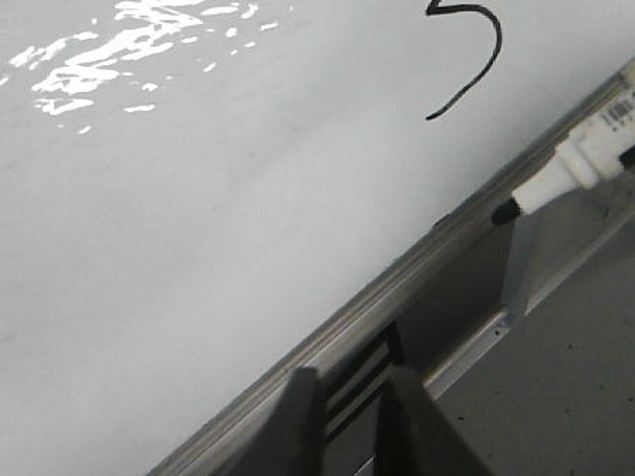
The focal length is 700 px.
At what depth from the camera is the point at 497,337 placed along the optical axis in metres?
0.698

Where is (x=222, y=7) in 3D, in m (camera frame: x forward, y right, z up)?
(0.243, -0.033, 0.080)

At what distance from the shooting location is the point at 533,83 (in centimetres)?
30.9

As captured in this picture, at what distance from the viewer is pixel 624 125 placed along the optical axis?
0.147 metres

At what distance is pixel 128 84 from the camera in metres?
0.237

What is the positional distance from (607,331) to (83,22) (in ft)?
3.485

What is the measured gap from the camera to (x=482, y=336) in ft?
2.212

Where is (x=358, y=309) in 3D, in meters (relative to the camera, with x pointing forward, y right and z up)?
(0.295, 0.017, -0.030)

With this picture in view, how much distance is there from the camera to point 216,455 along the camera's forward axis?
28.3 cm

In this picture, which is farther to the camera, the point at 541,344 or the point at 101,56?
the point at 541,344

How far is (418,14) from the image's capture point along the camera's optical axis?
0.903ft

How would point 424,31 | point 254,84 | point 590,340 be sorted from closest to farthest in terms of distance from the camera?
point 254,84, point 424,31, point 590,340

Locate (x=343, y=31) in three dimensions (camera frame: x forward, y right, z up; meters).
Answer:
(0.264, 0.010, 0.078)

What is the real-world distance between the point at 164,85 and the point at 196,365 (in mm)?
105

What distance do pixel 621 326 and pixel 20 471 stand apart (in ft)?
3.434

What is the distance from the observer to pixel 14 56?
22.2 cm

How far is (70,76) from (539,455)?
992mm

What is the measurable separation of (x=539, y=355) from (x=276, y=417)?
109.5 cm

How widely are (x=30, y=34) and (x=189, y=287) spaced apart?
10.0 centimetres

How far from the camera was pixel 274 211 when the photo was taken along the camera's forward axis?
27.0 cm

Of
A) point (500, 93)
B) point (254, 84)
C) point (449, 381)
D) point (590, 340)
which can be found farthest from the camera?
point (590, 340)

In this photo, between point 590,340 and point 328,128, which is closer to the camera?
point 328,128

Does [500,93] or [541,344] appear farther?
[541,344]
